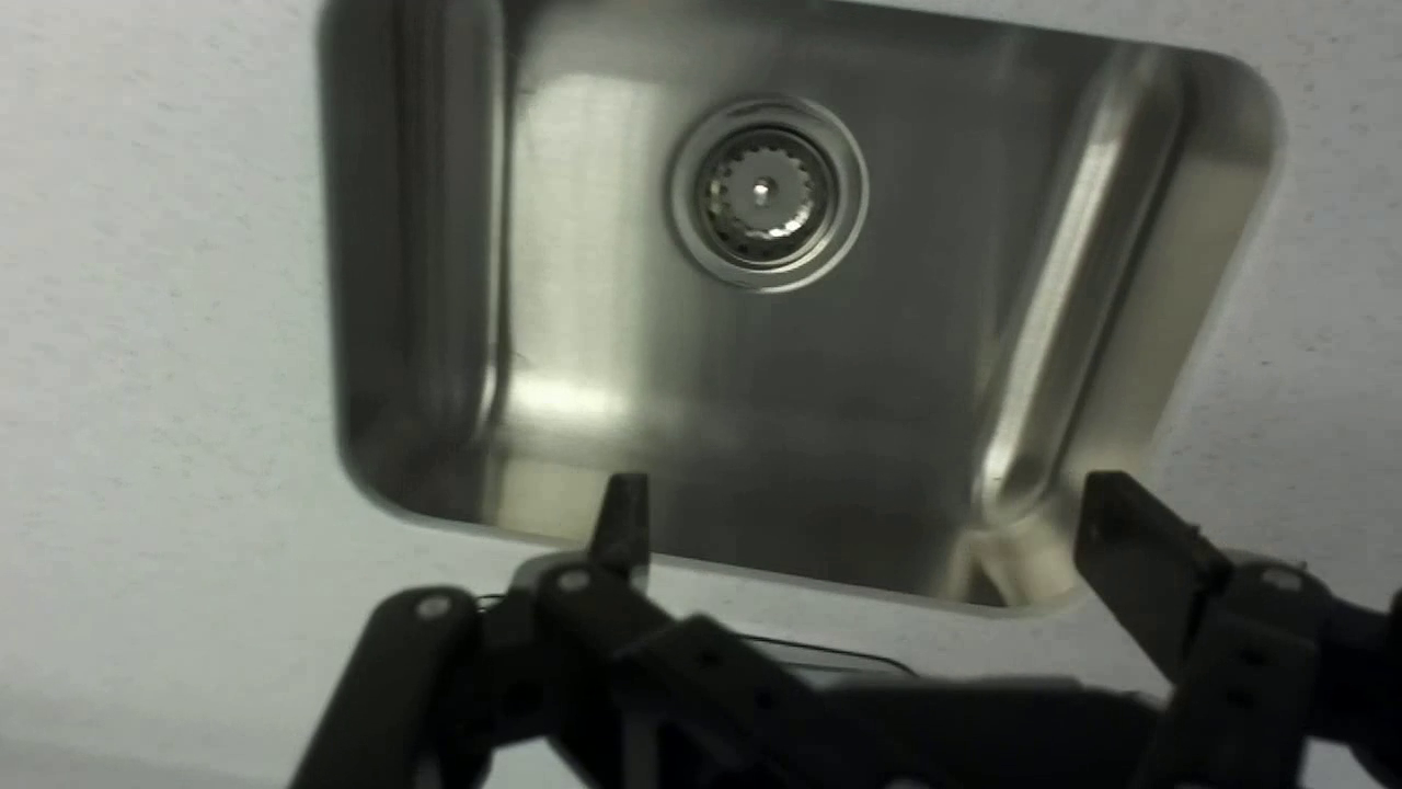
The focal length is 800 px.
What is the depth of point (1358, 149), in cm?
30.0
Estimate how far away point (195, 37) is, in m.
0.320
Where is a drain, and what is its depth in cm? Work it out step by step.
Position in the image: (767, 171)
Endpoints: (671, 195), (865, 195)
Apparent size = 865 - 671 = 194 px
Real size ~ 11.7 cm
Distance = focal length * real size / apparent size = 800 * 11.7 / 194 = 48.2 cm
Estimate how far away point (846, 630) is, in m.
0.417
